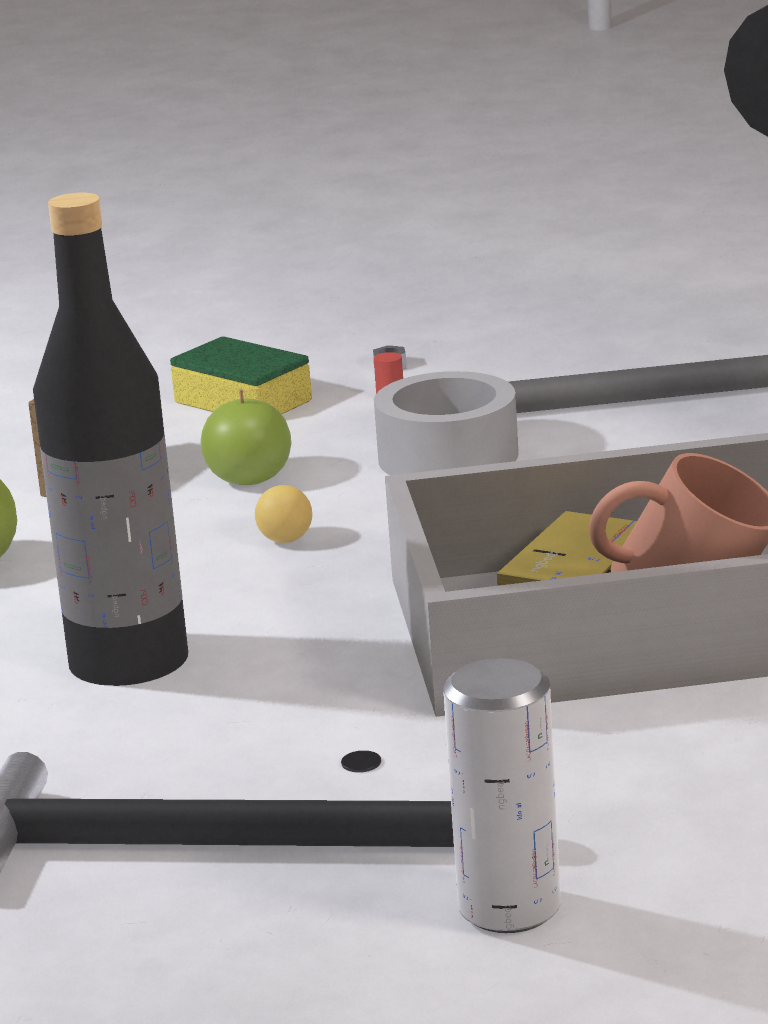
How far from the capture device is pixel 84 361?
5.111ft

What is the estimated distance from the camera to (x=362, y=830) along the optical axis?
1.42 meters

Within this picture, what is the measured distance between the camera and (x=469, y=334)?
2186mm

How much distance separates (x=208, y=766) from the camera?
60.10 inches

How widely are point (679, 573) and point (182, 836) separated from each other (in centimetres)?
33.7

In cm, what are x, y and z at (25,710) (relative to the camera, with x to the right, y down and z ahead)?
(-21.9, 12.1, 160.9)

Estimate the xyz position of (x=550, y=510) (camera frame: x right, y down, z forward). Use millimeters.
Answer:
(109, -1, 1729)

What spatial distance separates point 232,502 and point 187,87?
125.5 cm

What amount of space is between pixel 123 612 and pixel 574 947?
0.41 m

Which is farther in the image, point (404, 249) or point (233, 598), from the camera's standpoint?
point (404, 249)

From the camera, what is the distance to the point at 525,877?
1.32m

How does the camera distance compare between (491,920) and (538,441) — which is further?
(538,441)

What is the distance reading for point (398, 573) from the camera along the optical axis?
66.85 inches

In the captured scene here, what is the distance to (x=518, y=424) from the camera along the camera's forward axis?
1.99 metres

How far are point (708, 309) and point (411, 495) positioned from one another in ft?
1.88

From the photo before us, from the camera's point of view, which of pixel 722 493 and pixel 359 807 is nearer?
pixel 359 807

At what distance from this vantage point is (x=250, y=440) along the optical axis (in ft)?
6.17
